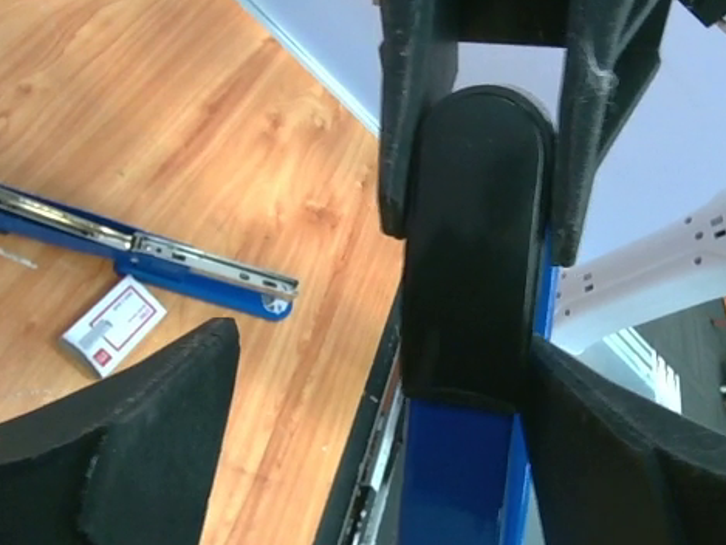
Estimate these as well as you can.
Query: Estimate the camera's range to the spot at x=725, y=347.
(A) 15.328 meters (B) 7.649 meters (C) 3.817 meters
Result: C
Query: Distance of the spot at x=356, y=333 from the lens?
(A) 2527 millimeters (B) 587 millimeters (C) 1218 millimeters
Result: B
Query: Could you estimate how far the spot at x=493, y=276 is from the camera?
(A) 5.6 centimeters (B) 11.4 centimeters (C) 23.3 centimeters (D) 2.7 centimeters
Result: B
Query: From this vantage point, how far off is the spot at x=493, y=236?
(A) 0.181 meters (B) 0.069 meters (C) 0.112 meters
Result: C
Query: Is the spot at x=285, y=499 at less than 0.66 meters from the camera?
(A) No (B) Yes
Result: B
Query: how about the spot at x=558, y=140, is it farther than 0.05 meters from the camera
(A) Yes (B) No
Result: A
